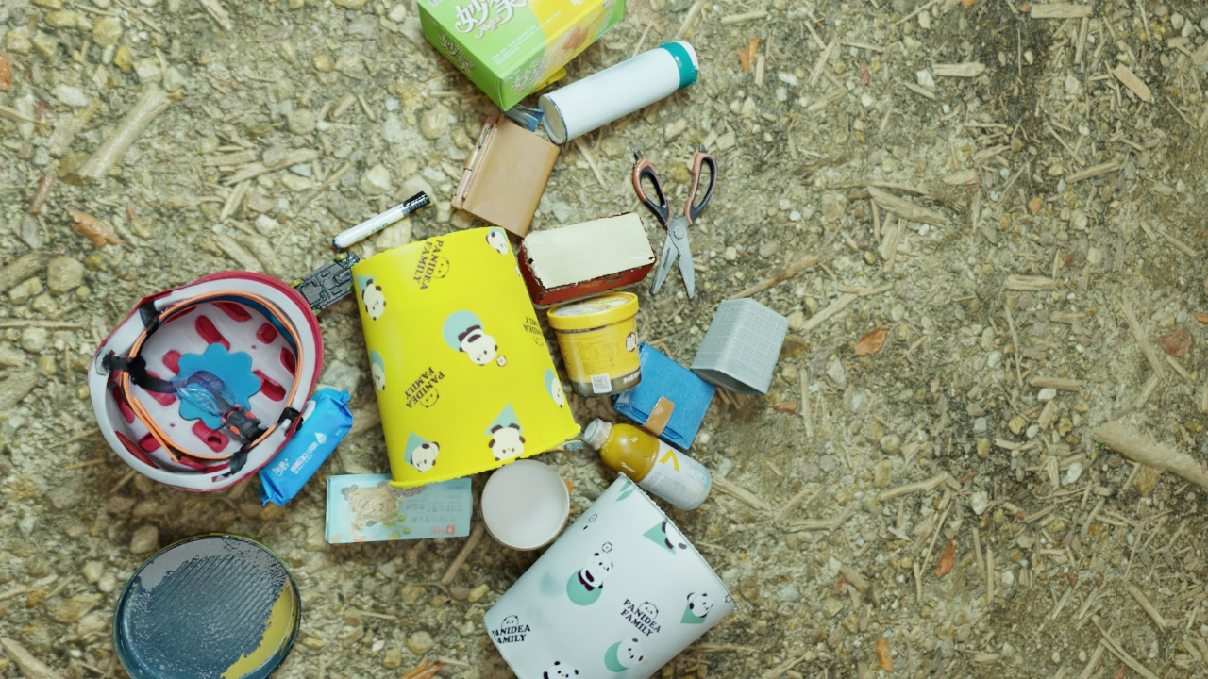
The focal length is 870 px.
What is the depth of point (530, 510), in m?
1.08
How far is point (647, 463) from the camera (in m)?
1.14
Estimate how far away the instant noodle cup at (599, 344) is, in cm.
112.6
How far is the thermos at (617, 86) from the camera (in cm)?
114.7
